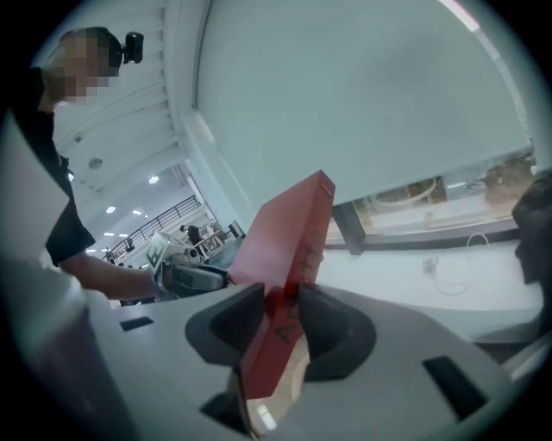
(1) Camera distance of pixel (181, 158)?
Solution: 1980 mm
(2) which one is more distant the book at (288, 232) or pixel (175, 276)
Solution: pixel (175, 276)
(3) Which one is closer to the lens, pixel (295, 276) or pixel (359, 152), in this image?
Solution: pixel (295, 276)
